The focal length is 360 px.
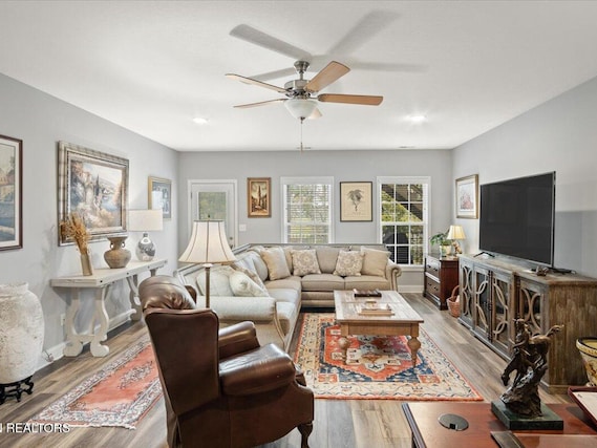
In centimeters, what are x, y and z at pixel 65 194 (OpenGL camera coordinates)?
(-236, 30, -372)

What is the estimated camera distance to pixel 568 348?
2.72 metres

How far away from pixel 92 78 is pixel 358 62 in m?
2.21

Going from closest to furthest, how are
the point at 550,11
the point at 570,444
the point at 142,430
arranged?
the point at 570,444, the point at 550,11, the point at 142,430

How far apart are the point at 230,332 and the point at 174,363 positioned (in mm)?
731

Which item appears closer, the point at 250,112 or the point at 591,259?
the point at 591,259

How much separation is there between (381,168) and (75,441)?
5.55 metres

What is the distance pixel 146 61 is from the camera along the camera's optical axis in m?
2.70

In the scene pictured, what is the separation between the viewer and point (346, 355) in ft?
11.0

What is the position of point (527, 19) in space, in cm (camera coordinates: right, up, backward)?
(133, 119, -204)

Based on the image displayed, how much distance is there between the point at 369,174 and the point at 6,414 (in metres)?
5.54

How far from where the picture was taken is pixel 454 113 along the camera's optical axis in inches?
158

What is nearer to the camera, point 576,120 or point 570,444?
point 570,444

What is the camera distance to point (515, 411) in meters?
1.48

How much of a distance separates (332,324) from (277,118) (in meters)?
2.62

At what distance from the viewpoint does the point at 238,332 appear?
246 cm

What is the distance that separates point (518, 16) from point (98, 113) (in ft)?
13.6

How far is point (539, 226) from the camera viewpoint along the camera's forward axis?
10.1 feet

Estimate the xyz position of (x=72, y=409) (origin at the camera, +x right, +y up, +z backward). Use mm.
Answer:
(-1612, -1330, -2616)

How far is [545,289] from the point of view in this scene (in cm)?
277

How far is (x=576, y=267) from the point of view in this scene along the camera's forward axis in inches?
123

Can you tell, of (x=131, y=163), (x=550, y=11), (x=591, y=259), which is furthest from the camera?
(x=131, y=163)
